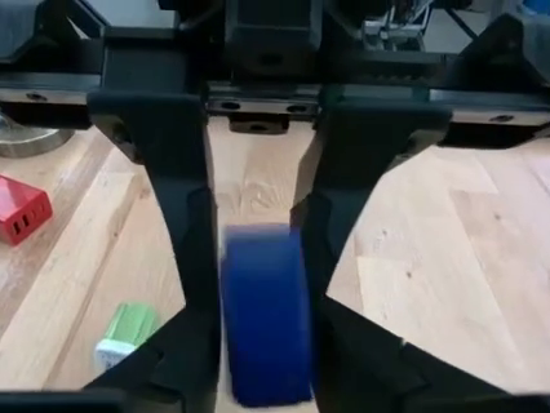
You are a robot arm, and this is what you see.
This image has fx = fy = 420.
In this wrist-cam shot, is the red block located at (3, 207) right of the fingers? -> no
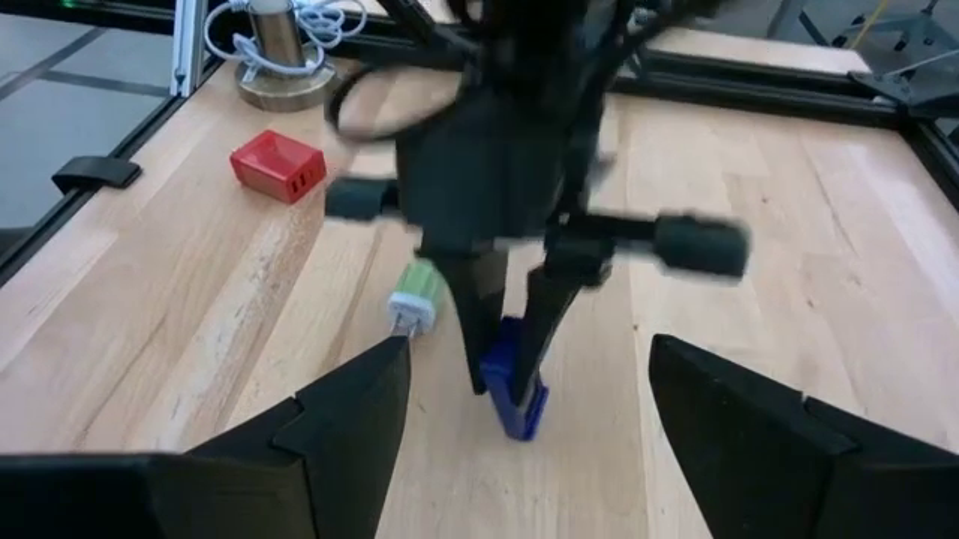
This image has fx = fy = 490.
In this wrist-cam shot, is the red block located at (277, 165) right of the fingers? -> no
